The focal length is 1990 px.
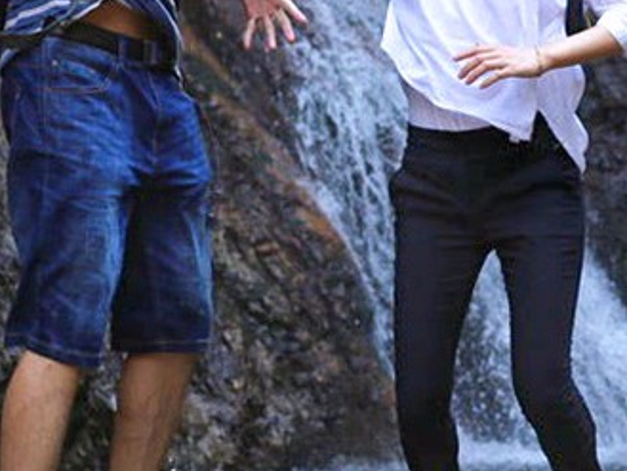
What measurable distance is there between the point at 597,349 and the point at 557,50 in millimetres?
6401

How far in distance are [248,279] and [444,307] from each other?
195 inches

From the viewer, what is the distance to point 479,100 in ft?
15.0

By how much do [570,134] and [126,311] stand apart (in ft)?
3.67

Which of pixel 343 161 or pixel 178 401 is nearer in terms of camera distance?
pixel 178 401

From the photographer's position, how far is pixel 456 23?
4642mm

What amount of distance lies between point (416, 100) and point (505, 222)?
369 millimetres

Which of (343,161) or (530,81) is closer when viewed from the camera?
(530,81)

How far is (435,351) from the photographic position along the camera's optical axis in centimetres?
472

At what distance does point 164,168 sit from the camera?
452 cm

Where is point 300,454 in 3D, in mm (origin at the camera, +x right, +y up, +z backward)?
(-58, -1023, -9398)

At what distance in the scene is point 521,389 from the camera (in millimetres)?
4597

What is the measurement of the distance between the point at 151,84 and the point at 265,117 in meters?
5.90

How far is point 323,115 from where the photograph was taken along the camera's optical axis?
10.6 metres

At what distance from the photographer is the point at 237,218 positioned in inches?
383

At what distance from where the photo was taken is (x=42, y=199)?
4.30 metres

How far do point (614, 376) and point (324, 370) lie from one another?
1.81 meters

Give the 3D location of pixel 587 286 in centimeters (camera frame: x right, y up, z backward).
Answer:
(151, -29, -1090)

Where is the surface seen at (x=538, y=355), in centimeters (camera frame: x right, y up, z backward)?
(52, -28, -457)

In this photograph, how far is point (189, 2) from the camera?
10.4 meters
